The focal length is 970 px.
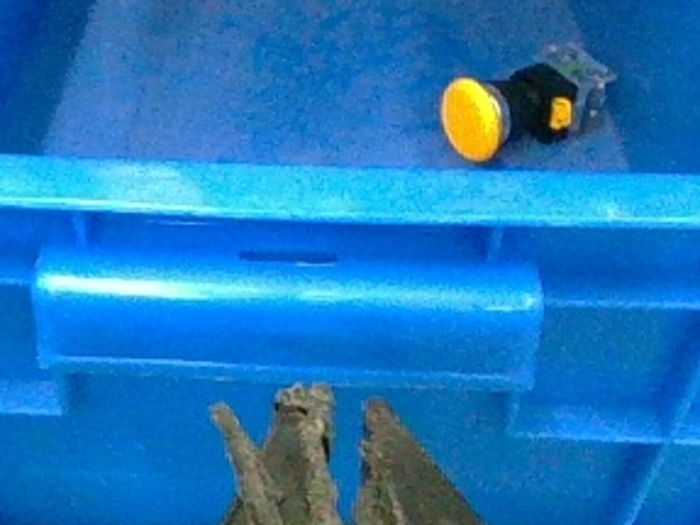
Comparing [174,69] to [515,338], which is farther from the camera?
[174,69]

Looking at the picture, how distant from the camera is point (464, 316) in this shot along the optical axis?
0.20m

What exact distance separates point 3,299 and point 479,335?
0.11 meters

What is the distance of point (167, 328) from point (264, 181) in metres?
0.04

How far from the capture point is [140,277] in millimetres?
199

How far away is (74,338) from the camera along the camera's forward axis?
20.5 centimetres

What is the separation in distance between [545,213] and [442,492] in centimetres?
11.3

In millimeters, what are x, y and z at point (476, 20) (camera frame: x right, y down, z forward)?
(72, -140, 564)

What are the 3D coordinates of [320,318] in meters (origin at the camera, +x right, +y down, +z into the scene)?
(-0.006, 0.011, 0.202)

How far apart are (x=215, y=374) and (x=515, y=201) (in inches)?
2.91

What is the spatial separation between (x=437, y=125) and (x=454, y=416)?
267 millimetres

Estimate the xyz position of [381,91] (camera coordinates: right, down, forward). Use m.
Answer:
(0.016, -0.090, 0.511)

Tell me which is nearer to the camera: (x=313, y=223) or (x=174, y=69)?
(x=313, y=223)

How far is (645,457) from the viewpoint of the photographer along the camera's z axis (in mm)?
260

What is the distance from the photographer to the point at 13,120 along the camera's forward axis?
1.568 ft

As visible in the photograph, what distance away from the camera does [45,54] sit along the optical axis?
52.0 centimetres

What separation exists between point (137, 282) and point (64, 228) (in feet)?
0.07

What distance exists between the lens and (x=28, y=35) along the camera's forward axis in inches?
19.99

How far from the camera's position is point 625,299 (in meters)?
0.21

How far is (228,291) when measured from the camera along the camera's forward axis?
19.9 cm
